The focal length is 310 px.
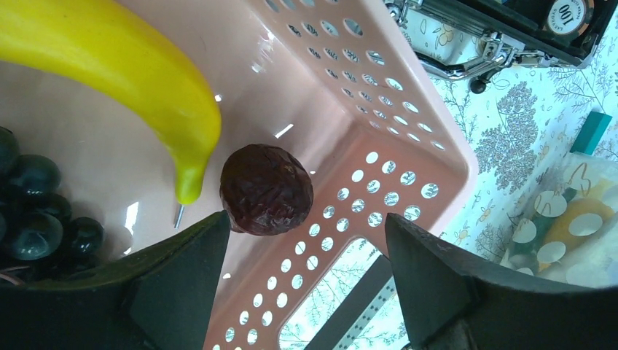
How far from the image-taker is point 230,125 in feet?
0.560

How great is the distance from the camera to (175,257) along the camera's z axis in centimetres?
9.0

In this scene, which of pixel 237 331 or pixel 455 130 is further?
pixel 237 331

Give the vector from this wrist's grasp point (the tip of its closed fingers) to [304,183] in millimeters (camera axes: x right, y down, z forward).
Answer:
(-1, -16, 19)

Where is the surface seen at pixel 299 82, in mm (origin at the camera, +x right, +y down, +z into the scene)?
(-7, -55, 178)

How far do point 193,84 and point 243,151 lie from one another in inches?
1.87

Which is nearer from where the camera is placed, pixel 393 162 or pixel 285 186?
pixel 285 186

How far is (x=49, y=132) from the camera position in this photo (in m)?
0.135

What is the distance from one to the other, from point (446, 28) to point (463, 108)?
69 mm

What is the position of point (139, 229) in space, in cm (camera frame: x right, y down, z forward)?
(-9.4, 2.8, 17.0)

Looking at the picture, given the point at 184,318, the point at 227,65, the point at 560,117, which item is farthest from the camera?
the point at 560,117

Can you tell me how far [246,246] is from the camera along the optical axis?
0.683 feet

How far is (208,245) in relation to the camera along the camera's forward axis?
11.8cm

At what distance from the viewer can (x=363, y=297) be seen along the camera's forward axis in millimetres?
164

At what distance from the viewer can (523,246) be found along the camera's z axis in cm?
36.0

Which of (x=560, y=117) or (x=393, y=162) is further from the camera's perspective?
(x=560, y=117)

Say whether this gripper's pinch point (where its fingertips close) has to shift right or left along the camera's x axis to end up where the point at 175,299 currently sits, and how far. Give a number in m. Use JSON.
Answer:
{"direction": "left", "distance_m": 0.037}

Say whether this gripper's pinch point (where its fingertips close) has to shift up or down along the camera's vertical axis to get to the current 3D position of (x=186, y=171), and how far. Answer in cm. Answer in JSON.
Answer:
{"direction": "up", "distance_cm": 2.2}

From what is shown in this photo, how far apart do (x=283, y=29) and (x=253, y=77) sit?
0.029 meters

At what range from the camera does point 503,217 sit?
1.179 ft

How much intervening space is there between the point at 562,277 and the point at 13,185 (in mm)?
438

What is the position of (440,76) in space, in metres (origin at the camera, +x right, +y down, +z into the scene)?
(0.091, -0.071, 0.218)

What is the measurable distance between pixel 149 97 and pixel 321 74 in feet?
0.292

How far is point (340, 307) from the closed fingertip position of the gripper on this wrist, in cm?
5.8

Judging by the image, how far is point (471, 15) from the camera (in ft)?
0.563

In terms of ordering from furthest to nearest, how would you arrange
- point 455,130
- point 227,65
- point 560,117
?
point 560,117
point 227,65
point 455,130

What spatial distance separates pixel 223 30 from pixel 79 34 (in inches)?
2.54
